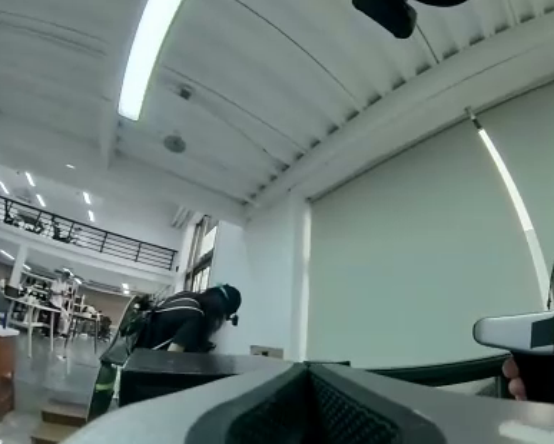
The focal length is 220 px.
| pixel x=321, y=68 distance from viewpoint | 4.9 feet |
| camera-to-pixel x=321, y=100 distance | 5.8 feet |
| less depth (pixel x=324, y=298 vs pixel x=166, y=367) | Pixel x=166, y=367 |
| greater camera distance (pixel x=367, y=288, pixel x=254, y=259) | Pixel x=254, y=259 |
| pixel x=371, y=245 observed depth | 5.2 feet |
